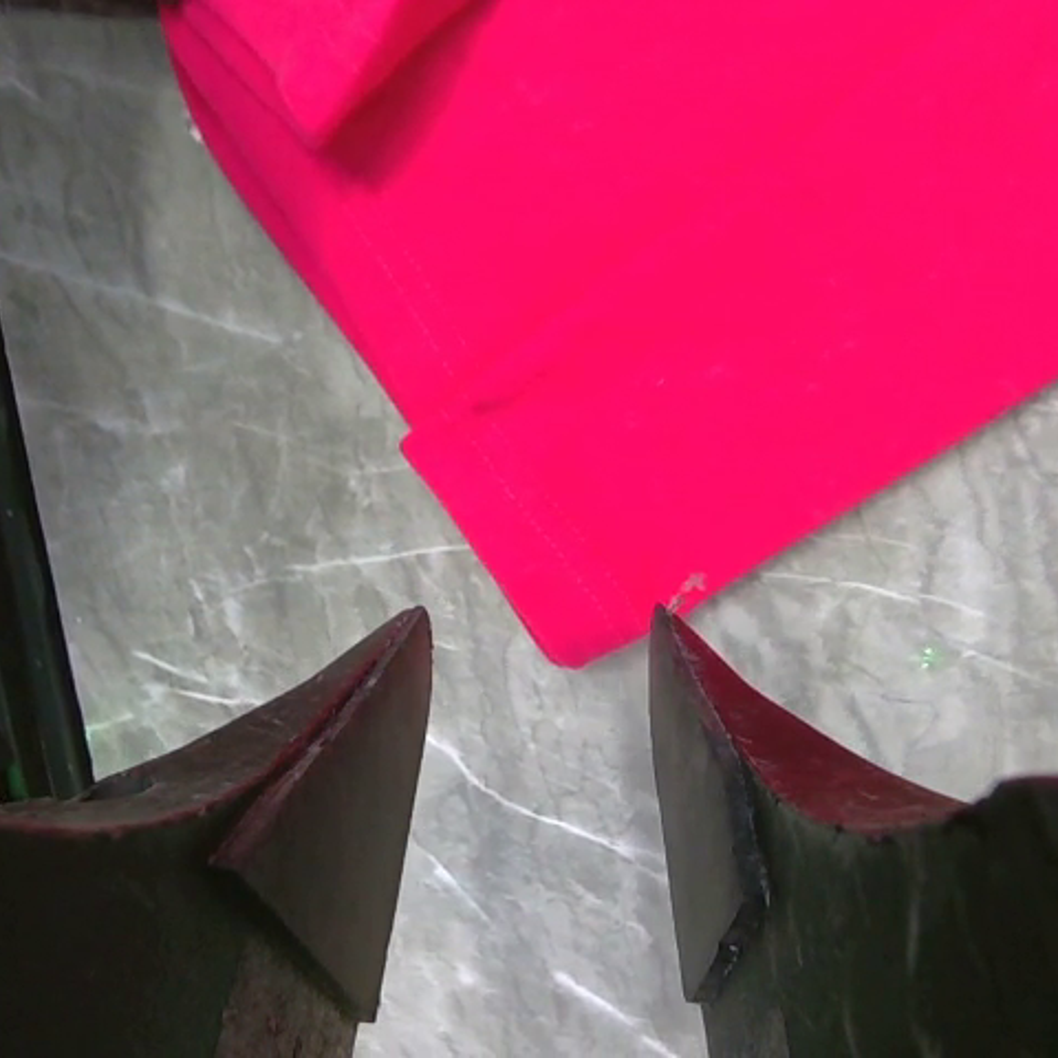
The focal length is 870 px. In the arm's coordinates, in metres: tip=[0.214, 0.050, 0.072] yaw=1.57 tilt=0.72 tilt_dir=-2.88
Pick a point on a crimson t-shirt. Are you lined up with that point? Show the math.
Crimson t-shirt: pixel (770, 265)
Where the gripper would land if lowered straight down: (595, 563)
Error right in the image ≈ 0.037 m
Error up in the image ≈ 0.066 m
Image right, in the arm's axes = (cos(yaw), sin(yaw)) = (cos(1.57), sin(1.57)) = (0.001, 1.000)
Image up, in the arm's axes = (-sin(yaw), cos(yaw)) = (-1.000, 0.001)
Move = error right · image right + error up · image up = 0.037 · (0.001, 1.000) + 0.066 · (-1.000, 0.001) = (-0.066, 0.037) m
Goal = tip + move = (0.214, 0.050) + (-0.066, 0.037) = (0.148, 0.087) m
Length of the move = √((-0.066)² + 0.037²) = 0.076 m
Lined up (within 0.02 m)? 0.076 ≥ 0.02, so no
